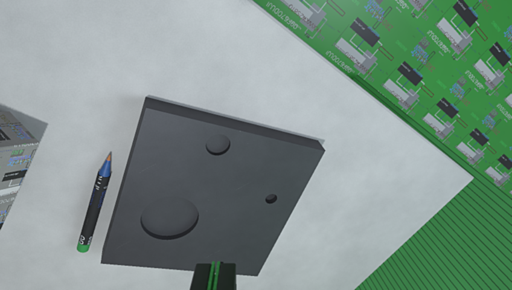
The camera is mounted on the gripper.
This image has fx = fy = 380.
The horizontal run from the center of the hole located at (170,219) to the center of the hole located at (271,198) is 94mm.
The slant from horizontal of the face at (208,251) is 0°.
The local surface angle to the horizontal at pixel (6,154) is 46°.
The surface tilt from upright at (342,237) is 90°.
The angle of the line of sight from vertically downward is 35°.
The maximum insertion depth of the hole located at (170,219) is 5mm.
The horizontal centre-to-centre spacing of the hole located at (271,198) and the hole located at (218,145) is 81mm.
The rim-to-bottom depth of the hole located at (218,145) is 4mm.
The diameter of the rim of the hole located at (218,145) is 20mm.
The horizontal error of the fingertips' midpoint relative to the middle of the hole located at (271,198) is 161mm.
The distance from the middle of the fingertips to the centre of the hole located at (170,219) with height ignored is 149mm.
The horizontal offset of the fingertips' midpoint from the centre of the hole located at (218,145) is 81mm.
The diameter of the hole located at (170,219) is 51mm.
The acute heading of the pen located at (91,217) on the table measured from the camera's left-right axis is 66°.
